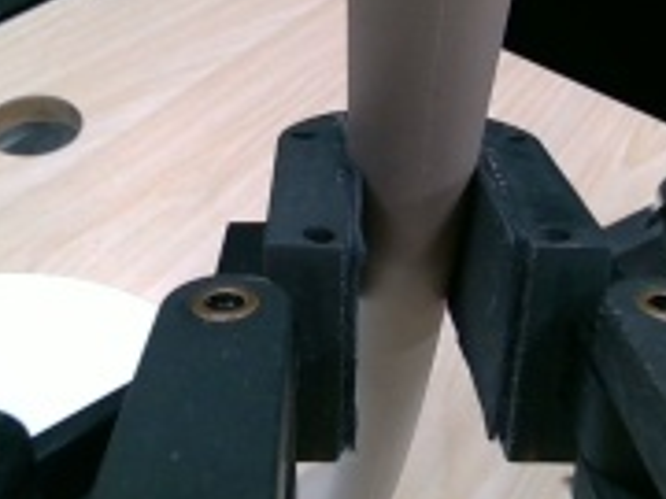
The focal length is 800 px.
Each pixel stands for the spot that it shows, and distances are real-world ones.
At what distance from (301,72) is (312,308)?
41.2 centimetres

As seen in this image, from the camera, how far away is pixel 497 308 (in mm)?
88

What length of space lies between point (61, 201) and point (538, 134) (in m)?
0.268

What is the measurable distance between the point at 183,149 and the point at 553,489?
242mm

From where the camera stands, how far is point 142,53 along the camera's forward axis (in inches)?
18.53

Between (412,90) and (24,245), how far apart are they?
318mm

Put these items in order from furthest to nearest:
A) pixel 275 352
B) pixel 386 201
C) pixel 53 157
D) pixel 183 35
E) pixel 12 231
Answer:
pixel 183 35, pixel 53 157, pixel 12 231, pixel 386 201, pixel 275 352

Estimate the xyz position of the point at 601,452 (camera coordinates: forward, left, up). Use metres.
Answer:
(0.079, -0.026, -0.020)

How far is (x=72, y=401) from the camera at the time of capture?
302mm

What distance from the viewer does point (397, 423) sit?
5.08 inches

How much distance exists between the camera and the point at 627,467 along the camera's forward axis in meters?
0.077

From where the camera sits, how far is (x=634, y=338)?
70 millimetres

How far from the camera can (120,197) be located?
15.40 inches

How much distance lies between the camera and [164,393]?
0.064 m

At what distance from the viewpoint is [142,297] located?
0.352 meters

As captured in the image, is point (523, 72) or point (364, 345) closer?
point (364, 345)

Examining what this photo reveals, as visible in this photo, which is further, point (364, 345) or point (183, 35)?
point (183, 35)

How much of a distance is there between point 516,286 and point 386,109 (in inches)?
0.92

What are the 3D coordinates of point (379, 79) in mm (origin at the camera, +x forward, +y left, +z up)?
(85, -5, 18)

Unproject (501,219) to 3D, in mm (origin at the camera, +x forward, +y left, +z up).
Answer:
(87, -18, 3)

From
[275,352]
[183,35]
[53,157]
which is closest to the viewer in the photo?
[275,352]

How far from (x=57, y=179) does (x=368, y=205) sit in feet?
1.075

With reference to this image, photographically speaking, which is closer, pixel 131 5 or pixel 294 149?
pixel 294 149
